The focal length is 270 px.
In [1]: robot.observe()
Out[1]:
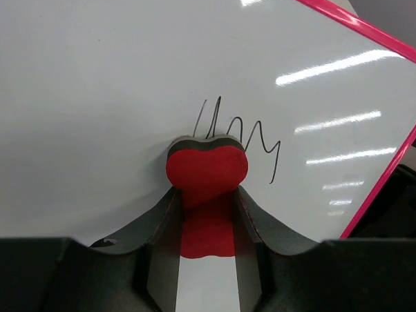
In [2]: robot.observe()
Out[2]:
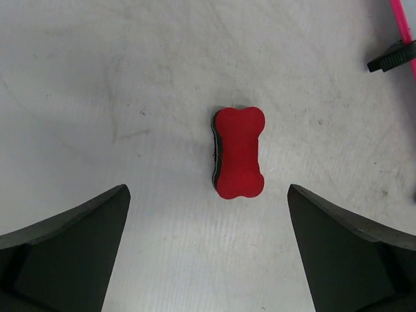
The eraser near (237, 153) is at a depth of 21.0 centimetres.
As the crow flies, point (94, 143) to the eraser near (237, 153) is 11.1 centimetres.
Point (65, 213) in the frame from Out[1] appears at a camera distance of 14.2 centimetres.
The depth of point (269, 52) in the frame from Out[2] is 22.2 centimetres.
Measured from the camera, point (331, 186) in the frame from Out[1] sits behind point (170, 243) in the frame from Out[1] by 9.5 centimetres.
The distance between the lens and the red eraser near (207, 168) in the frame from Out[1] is 12.8 centimetres.
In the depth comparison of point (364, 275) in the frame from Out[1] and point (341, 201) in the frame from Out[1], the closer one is point (364, 275) in the frame from Out[1].
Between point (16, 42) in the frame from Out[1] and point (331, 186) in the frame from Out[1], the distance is 18.8 centimetres.
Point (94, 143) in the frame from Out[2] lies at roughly 21.0 centimetres from the camera.
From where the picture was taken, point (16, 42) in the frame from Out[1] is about 10.8 centimetres away.
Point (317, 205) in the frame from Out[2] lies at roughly 11.0 centimetres from the camera.
